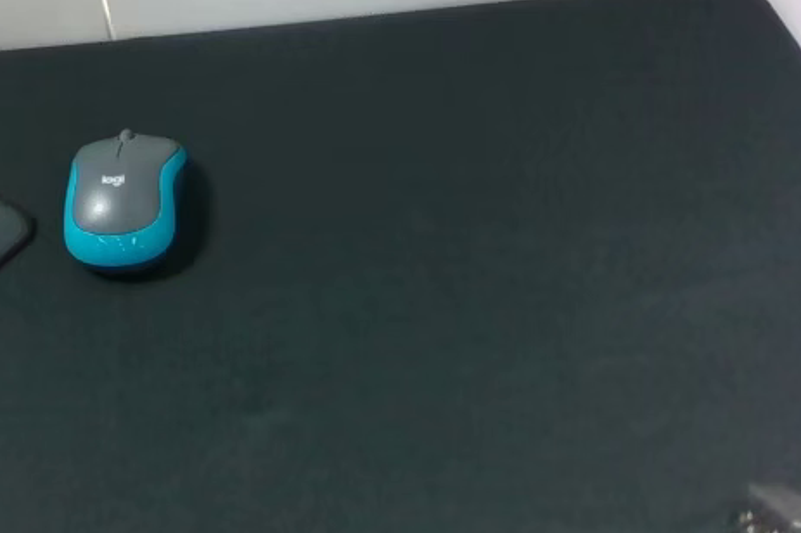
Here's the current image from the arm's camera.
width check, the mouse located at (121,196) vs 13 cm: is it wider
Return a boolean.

False

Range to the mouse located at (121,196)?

49.6 cm

